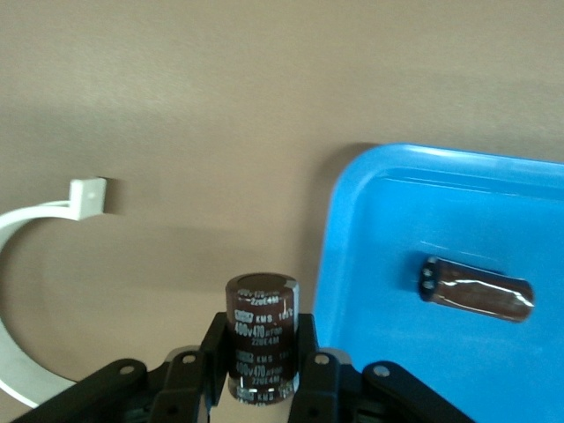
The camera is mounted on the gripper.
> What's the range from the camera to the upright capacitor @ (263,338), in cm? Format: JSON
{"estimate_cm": 13}
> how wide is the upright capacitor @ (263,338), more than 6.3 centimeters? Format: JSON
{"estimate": false}
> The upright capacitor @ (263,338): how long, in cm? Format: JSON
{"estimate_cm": 5}
